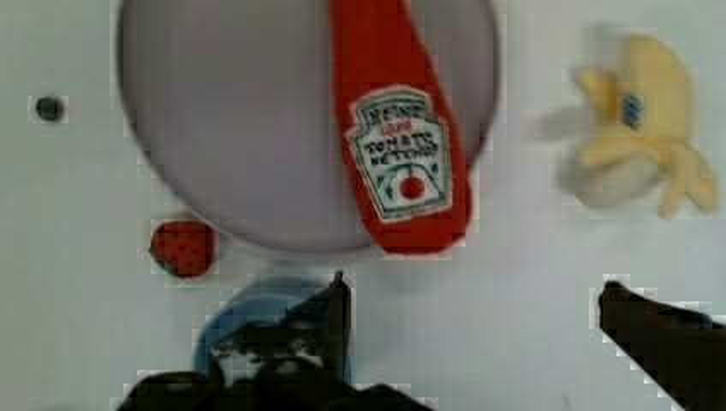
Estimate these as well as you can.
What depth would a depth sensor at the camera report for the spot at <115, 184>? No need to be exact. 14 in
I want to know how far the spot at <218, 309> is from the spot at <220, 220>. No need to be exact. 2 in
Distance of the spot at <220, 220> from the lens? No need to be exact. 13 in
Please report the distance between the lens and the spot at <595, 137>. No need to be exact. 15 in
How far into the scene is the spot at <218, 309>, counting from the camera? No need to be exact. 14 in
